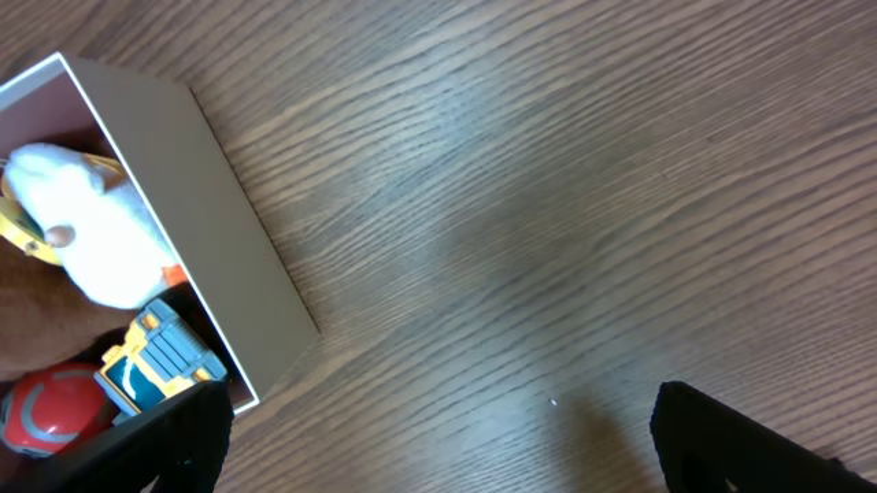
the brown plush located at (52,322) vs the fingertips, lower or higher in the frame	higher
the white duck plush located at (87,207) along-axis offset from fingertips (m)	0.15
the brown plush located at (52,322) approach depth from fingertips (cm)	15
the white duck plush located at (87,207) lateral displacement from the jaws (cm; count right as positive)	-19
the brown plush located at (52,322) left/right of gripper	left
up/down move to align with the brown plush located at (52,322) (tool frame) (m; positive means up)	-0.08
